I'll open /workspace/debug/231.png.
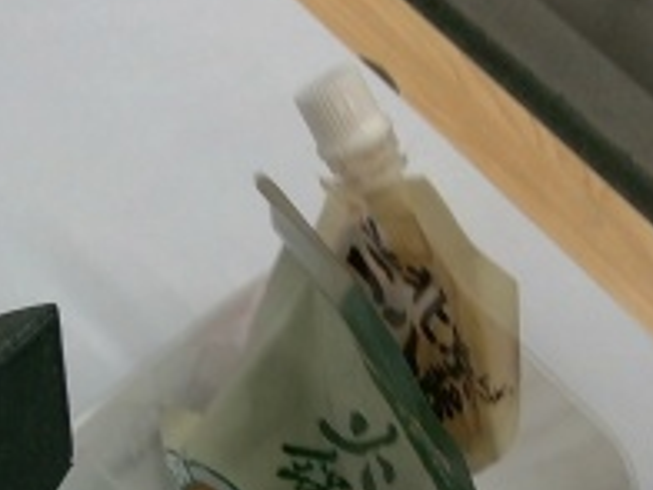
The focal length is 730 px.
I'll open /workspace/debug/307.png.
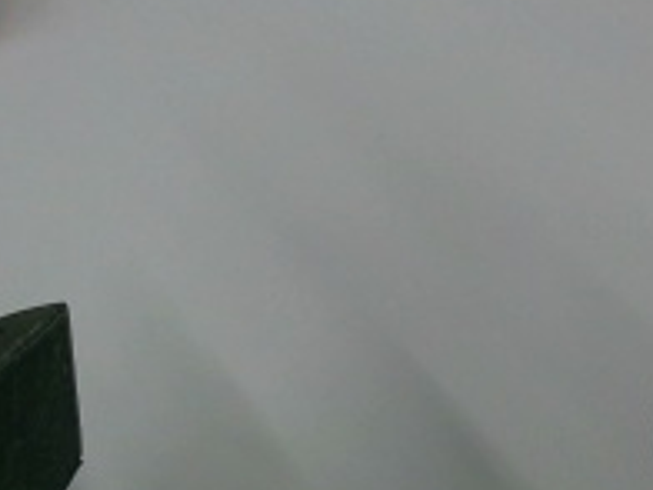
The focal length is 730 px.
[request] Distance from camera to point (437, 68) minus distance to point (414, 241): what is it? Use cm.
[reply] 2.8 centimeters
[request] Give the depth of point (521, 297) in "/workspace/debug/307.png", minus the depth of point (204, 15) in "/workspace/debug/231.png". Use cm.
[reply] -24.7 centimeters
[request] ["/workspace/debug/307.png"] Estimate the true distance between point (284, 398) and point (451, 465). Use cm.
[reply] 3.1 centimeters
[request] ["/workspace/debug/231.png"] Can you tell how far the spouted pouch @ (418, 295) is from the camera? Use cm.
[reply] 19.9 centimeters
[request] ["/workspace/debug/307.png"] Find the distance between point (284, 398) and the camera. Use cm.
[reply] 12.5 centimeters
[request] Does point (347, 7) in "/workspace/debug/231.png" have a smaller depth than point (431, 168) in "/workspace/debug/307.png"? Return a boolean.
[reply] False
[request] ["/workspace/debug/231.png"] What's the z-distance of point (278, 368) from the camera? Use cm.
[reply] 19.0 centimeters
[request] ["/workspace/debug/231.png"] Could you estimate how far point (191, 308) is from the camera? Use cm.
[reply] 30.4 centimeters
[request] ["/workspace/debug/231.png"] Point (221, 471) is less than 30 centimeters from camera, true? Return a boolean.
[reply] True
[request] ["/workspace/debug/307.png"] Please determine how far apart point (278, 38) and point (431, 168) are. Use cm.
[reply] 4.8 centimeters
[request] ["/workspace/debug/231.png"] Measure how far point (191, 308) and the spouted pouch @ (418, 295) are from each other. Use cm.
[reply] 13.4 centimeters
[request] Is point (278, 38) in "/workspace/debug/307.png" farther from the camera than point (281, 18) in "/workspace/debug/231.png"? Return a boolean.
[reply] False
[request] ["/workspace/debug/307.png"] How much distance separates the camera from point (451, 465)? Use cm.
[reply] 12.5 centimeters
